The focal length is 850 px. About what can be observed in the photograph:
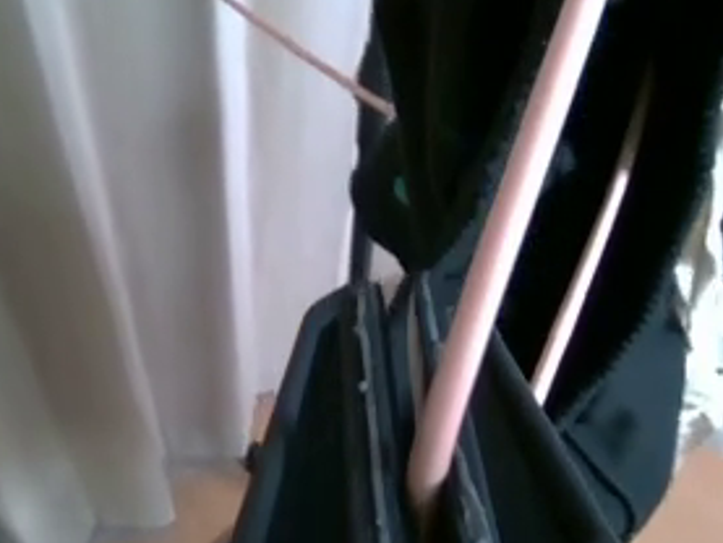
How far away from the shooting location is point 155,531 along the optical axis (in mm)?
1293

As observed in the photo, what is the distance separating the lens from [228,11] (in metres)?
0.80

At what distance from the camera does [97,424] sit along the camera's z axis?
3.389 feet

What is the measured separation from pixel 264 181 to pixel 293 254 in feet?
0.52

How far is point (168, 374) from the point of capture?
114.0cm

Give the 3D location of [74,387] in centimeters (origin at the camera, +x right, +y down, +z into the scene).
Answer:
(-33.2, 13.5, 96.6)

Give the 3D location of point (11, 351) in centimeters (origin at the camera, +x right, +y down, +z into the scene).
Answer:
(-35.8, 8.2, 85.6)

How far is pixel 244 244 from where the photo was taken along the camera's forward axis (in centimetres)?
102.0

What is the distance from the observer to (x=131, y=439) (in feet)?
3.53

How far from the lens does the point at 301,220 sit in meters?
1.12

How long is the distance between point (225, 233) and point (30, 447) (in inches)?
13.35

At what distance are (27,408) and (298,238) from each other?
0.41 m

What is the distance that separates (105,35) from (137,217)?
0.721 ft

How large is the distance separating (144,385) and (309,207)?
1.021 ft

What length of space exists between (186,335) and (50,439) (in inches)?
8.33

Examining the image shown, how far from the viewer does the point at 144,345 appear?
41.98 inches

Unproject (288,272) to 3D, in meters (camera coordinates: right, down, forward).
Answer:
(-0.102, 0.004, 1.182)

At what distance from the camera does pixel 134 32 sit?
761mm
